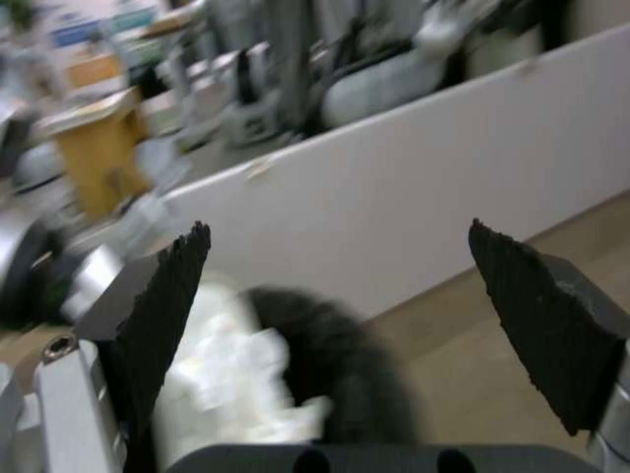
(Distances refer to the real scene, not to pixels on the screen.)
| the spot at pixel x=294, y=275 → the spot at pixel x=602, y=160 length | 35 inches |
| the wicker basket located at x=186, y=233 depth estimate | Can't see any wicker basket |
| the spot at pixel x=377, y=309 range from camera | 33 inches |
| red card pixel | Red card not visible |
